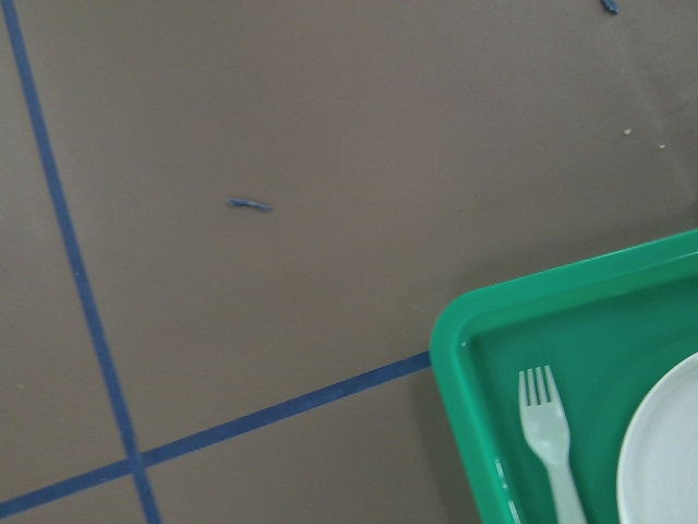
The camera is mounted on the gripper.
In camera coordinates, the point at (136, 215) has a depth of 14 in.
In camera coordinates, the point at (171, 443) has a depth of 13 in.
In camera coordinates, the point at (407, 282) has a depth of 13 in.
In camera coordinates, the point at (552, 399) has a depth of 12 in.
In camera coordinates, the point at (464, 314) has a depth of 11 in.
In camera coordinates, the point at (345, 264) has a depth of 13 in.
